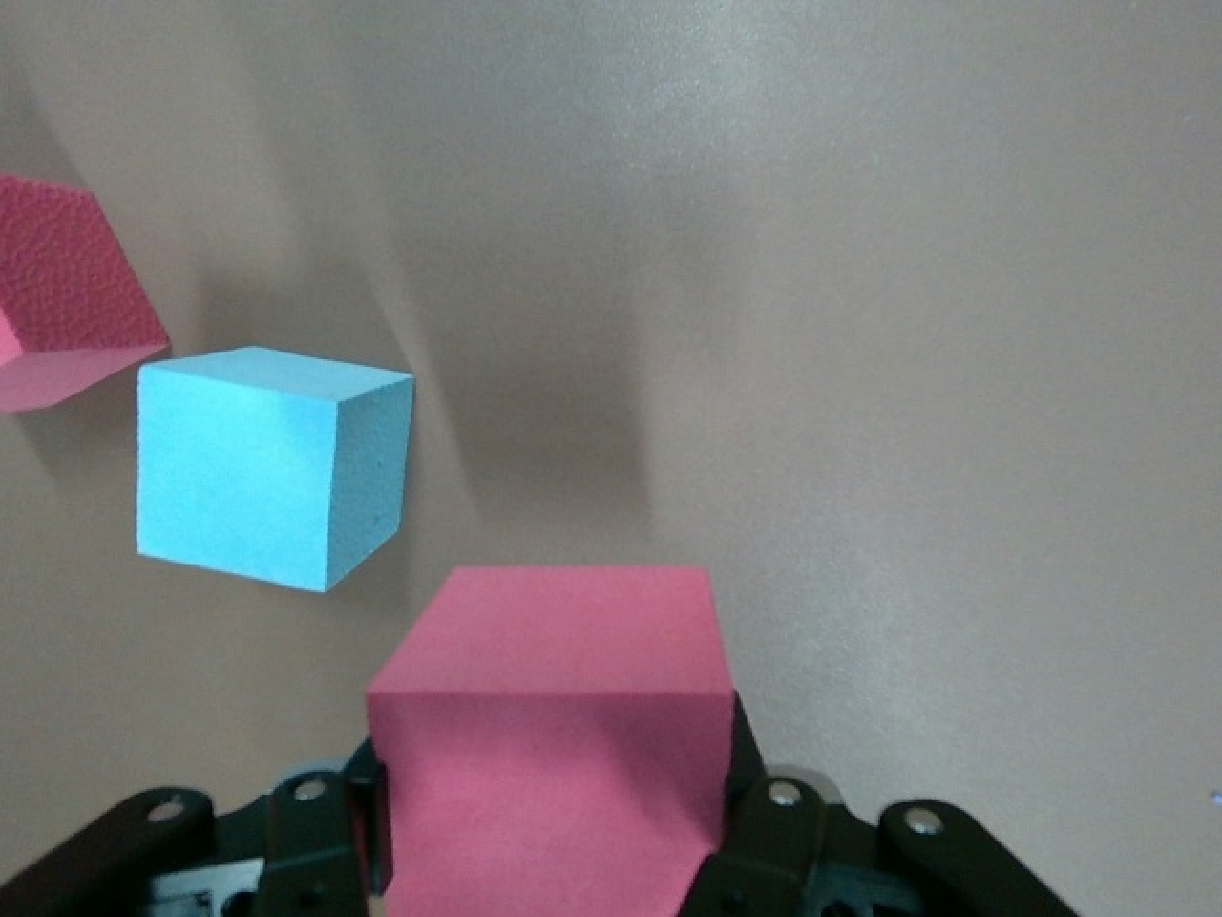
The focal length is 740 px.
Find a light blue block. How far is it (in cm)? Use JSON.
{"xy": [273, 453], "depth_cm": 21.3}
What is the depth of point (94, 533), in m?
0.292
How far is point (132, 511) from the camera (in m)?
0.289
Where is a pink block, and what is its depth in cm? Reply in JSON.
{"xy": [554, 705], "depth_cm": 12.1}
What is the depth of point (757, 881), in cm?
8.7
